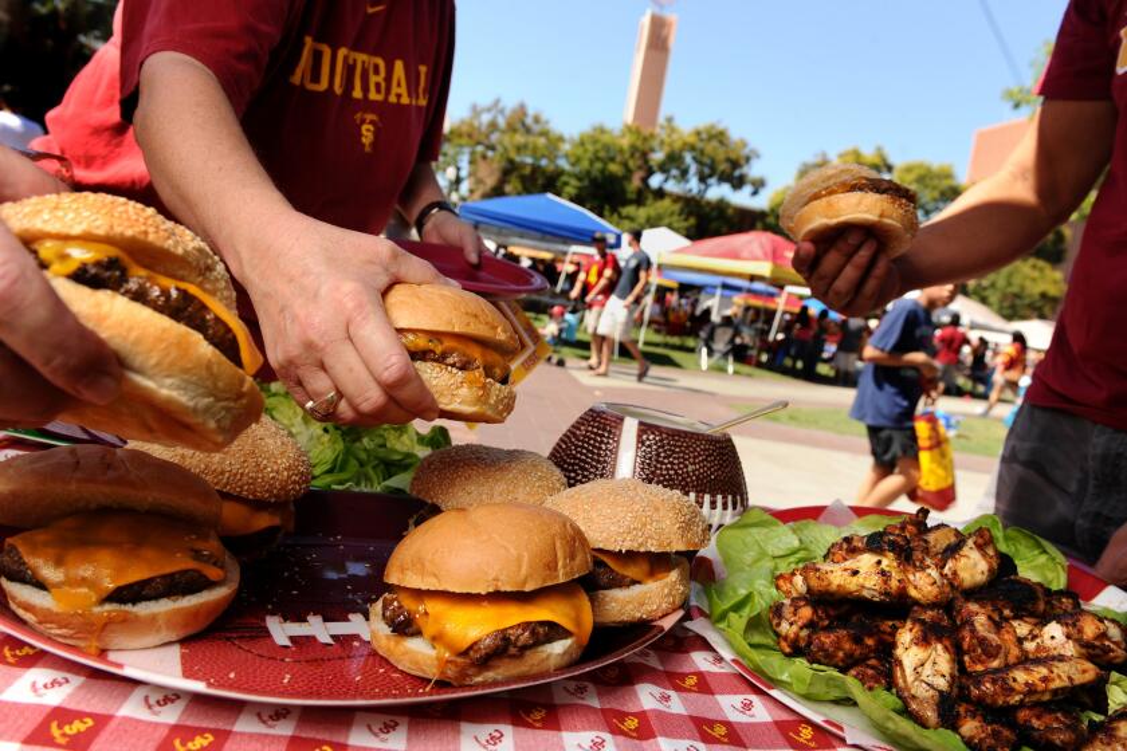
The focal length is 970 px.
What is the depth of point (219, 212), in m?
0.497
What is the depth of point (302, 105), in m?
0.719
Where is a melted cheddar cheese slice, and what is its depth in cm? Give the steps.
Location: (101, 251)
Endpoints: (39, 240), (262, 358)
Size in pixels = √((262 - 39)² + (358 - 240)²) = 252 px
Physical size ≈ 10.2 cm
Distance from the camera = focal length · physical size / size in pixels = 970 · 10.2 / 252 = 39.3 cm
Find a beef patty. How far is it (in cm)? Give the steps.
Location: (487, 641)
Endpoints: (384, 620), (568, 637)
Size in pixels = √((568 - 384)² + (637 - 620)²) = 185 px
Physical size ≈ 9.1 cm
Distance from the camera = focal length · physical size / size in pixels = 970 · 9.1 / 185 = 47.7 cm
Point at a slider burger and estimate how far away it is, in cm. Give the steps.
Location: (486, 594)
Endpoints: (373, 626), (588, 567)
Size in pixels = √((588 - 373)² + (626 - 567)²) = 223 px
Physical size ≈ 11.2 cm
Distance from the camera = focal length · physical size / size in pixels = 970 · 11.2 / 223 = 48.7 cm
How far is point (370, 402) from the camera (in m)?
0.468
